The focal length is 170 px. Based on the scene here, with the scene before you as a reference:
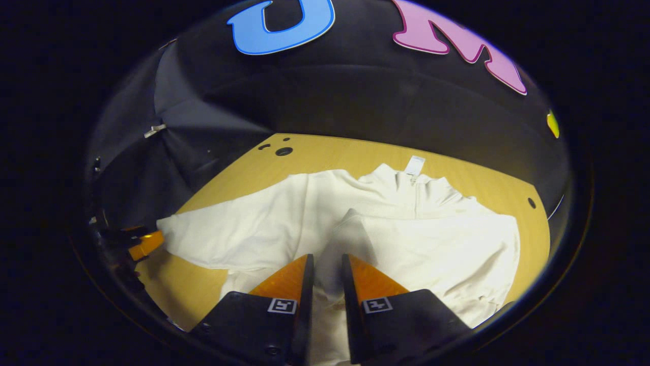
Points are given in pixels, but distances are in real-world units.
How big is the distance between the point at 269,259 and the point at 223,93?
60.9cm

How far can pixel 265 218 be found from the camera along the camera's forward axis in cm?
27.3

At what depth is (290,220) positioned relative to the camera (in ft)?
0.874

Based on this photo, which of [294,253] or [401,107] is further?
[401,107]

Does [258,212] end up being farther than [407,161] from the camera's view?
No

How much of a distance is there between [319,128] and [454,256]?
0.509m

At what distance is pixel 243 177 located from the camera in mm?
394

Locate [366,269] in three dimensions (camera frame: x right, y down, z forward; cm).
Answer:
(3.1, 7.4, 10.5)

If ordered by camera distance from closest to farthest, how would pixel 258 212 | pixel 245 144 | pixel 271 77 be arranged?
pixel 258 212 < pixel 271 77 < pixel 245 144

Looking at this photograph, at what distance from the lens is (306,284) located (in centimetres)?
8.3

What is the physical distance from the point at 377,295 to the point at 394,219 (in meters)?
0.187

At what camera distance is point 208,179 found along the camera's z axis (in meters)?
0.562

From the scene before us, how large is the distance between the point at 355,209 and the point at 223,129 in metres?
0.569

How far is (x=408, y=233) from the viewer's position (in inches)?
8.36

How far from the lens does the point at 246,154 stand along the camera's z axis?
0.501 metres

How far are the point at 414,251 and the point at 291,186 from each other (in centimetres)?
26.1

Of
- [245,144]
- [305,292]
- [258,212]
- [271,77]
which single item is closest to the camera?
[305,292]

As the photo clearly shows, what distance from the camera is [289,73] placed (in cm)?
33.3

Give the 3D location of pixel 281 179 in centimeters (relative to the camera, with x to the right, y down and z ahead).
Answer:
(-10.1, -0.9, 37.2)

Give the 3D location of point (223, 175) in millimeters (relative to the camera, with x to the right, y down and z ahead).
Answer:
(-304, -29, 420)

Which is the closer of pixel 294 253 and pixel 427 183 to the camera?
pixel 294 253

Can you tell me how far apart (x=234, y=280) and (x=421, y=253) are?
27.0 cm

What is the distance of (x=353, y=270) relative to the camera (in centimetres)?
10.4
